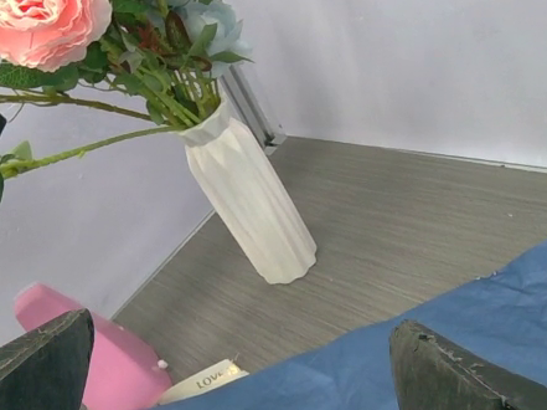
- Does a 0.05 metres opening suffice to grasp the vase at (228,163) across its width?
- no
